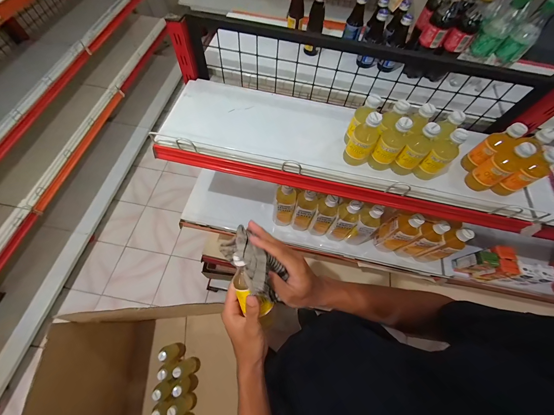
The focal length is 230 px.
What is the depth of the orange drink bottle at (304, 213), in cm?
71.3
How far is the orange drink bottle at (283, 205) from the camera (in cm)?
71.3
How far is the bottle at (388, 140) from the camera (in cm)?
50.5
